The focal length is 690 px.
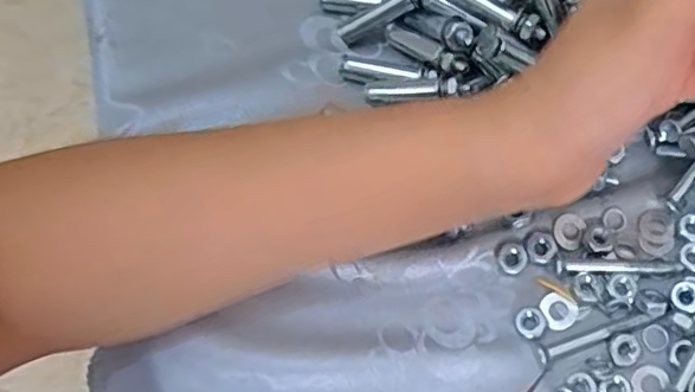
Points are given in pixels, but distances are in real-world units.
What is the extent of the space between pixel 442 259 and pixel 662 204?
105 mm

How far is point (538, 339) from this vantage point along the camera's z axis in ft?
0.924

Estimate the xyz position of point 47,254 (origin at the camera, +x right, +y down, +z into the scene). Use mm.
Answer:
(-97, 19, 265)

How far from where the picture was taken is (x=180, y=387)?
1.004 feet

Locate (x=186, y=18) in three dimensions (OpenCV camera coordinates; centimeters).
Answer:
(-8.2, -9.7, 40.0)

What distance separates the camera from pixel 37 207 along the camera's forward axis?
0.271m

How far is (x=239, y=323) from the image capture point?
31.3cm

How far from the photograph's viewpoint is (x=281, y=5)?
388mm

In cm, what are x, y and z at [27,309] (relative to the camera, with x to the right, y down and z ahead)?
(-10.9, 4.0, 28.1)

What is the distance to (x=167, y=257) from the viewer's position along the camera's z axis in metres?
0.275

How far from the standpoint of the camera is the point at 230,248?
10.85 inches

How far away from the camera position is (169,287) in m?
0.284

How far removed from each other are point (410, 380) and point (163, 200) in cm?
11.7

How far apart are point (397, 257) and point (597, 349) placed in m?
0.095

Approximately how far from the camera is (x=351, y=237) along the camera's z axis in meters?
0.272

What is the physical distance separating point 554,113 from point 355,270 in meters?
0.131
